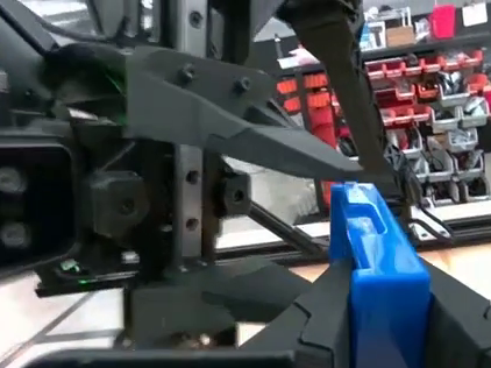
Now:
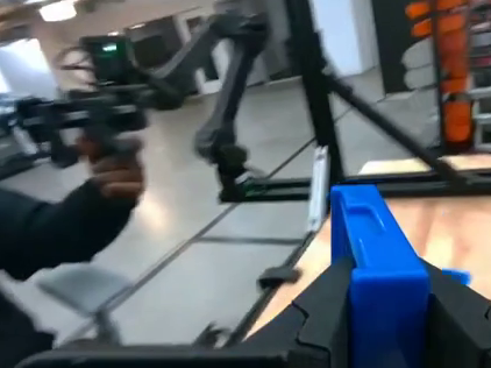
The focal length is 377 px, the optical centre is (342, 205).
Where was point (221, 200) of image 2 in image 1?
[38, 294]
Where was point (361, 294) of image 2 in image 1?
on the gripper
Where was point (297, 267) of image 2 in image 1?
out of view
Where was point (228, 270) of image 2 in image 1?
out of view
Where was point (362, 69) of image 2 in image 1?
hidden
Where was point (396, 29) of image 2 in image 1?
hidden
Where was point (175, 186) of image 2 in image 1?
hidden
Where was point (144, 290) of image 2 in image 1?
out of view
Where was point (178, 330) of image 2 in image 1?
out of view
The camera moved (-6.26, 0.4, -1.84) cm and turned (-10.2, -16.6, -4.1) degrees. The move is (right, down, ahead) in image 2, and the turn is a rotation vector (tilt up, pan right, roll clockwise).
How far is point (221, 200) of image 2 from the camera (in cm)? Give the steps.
In image 1: (38, 294)
Lens distortion: small
With the camera's turn undone = (38, 294) rotated by (10.2, 16.6, 4.1) degrees = (189, 202)
Disparity in x = 189 - 221 = -32 px
Pixels from centre = 189 - 342 = -153 px
Depth = (focal length * move right - pixels from centre * move ahead) / disparity = (377 * (-6.26) - (-153) * (-1.84)) / (-32) = (-2360.02 - 281.52) / (-32) = -2641.54 / (-32) = 82.5 cm
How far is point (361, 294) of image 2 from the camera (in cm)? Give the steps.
In image 1: it moves with the camera, so can't triangulate
Depth: about 7.6 cm
